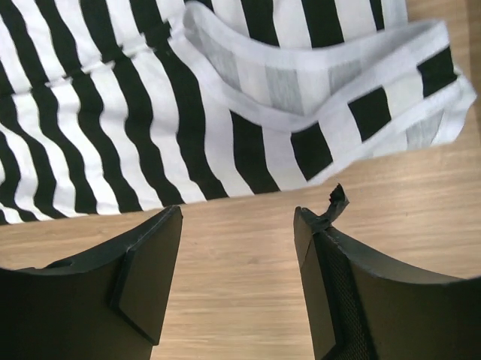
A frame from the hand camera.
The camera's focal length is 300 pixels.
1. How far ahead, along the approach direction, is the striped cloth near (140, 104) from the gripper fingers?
about 0.099 metres
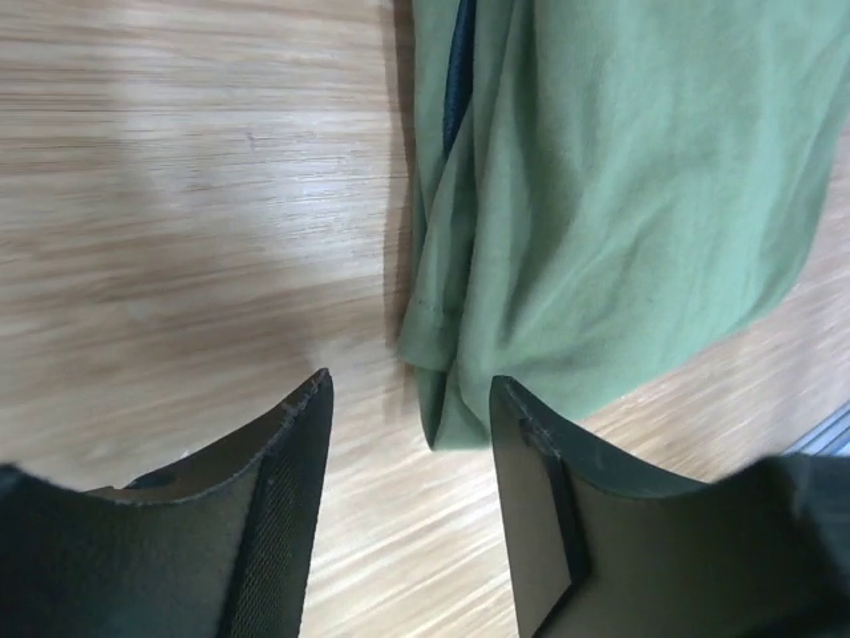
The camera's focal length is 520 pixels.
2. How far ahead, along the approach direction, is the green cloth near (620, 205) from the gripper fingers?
about 0.064 metres
